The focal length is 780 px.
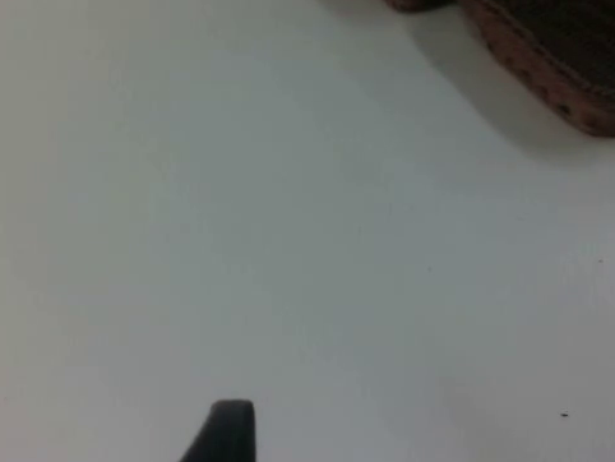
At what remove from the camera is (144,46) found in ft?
2.11

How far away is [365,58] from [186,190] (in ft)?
0.63

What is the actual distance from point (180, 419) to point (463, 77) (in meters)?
0.34

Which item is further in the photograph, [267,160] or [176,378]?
[267,160]

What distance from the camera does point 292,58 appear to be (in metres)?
0.63

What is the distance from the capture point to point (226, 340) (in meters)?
0.46

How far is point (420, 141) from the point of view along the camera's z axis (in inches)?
22.30

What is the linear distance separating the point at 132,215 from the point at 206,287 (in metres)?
0.08

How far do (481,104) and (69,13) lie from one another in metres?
0.36

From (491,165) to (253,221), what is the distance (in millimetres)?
171

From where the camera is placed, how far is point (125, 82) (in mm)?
616

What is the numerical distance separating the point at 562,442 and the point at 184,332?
0.22 metres

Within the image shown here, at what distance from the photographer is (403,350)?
456 millimetres

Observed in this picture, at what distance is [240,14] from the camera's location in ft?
2.19

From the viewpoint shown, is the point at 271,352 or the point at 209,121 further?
the point at 209,121

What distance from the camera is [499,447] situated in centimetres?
41.8

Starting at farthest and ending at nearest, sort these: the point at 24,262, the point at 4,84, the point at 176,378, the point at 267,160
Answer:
the point at 4,84 → the point at 267,160 → the point at 24,262 → the point at 176,378

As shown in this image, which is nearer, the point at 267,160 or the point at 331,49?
the point at 267,160

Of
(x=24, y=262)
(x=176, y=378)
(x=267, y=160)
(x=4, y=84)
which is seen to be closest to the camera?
(x=176, y=378)

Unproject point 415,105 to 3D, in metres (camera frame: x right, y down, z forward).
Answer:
(0.080, -0.094, 0.590)

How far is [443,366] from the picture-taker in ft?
1.47

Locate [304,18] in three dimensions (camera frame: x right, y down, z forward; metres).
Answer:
(-0.003, -0.179, 0.663)

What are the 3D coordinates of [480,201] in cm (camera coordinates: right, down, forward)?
(11.5, -2.0, 52.8)
